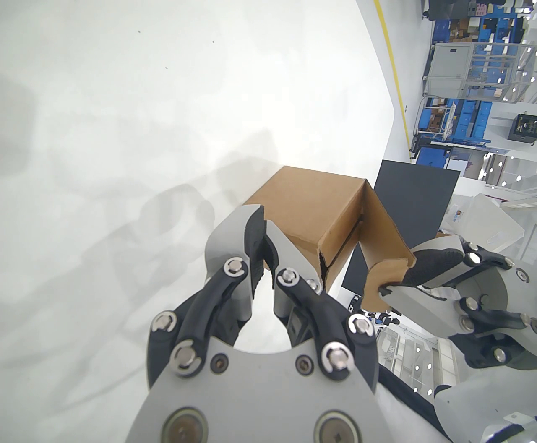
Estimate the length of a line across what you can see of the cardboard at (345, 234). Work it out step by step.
Real size ≈ 13.5 cm
Endpoints: (283, 167), (389, 283)
Size in pixels = √((389 − 283)² + (283 − 167)²) = 157 px
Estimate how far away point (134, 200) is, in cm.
11.1
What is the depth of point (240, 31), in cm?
12.7
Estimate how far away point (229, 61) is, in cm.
12.9
